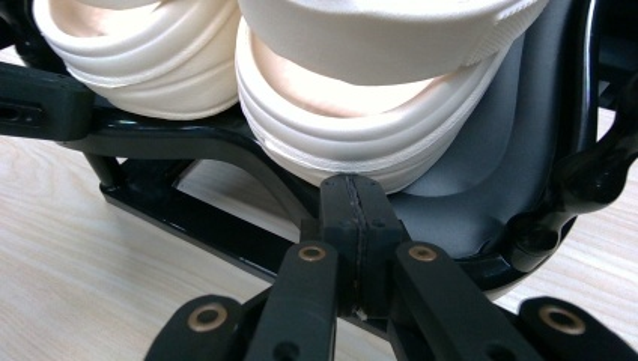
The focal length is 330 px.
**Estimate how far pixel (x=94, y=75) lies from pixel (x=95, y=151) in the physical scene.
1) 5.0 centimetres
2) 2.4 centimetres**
1

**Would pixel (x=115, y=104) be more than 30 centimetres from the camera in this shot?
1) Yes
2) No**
2

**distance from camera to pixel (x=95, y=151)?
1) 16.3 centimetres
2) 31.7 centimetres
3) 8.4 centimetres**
1

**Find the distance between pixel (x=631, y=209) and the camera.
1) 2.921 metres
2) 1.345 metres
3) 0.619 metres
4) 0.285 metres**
4

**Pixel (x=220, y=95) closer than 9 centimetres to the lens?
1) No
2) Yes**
1

